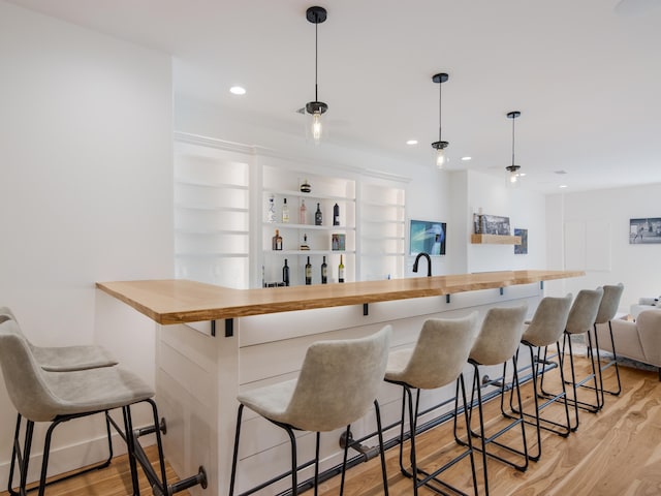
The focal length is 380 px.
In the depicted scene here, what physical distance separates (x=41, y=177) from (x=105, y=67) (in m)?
0.84

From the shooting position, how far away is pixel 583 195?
8.88m

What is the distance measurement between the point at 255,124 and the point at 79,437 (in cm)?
324

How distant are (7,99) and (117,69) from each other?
66cm

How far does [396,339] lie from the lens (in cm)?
246

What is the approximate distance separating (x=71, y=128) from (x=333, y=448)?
2.50 m

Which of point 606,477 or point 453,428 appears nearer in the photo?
point 606,477

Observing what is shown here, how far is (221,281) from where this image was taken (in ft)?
13.0

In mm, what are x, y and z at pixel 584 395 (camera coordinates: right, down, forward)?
(2313, 1343, 3484)

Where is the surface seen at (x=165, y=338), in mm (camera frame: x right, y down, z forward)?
(-983, 539, 2279)

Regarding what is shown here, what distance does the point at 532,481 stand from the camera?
85.3 inches

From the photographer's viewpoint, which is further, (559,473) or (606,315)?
(606,315)

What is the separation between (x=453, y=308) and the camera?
9.44 ft

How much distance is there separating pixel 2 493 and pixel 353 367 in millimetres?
2224

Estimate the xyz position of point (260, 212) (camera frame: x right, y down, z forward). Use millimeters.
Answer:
(-726, -371, 3977)

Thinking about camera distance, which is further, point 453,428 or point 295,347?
point 453,428

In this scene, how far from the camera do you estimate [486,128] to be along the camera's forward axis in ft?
14.3

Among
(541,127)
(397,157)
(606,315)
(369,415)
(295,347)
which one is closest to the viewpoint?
(295,347)

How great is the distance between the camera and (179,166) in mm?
3723

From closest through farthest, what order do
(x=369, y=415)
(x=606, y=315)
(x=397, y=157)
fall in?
1. (x=369, y=415)
2. (x=606, y=315)
3. (x=397, y=157)

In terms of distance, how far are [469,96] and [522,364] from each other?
2641 mm

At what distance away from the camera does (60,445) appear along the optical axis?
2293 millimetres

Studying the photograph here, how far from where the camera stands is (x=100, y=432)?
2426 mm
